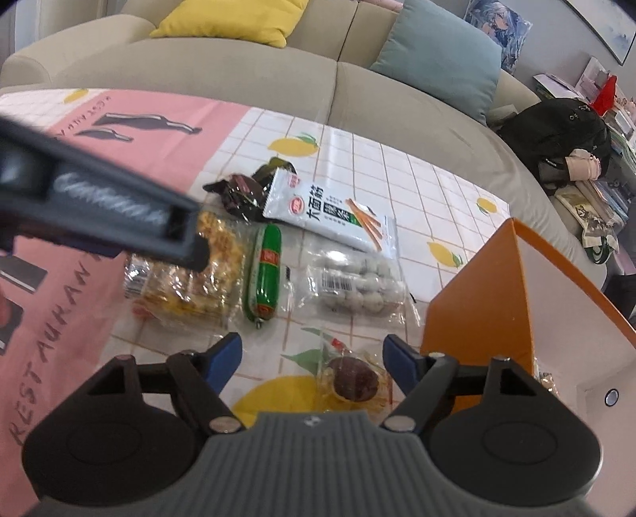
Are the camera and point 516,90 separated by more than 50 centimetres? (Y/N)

Y.

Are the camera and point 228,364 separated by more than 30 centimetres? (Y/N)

N.

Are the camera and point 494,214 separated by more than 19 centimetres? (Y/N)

Y.

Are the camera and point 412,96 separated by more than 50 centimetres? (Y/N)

Y.

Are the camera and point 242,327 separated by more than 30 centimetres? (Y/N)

N.

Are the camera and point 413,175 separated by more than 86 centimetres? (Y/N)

N.

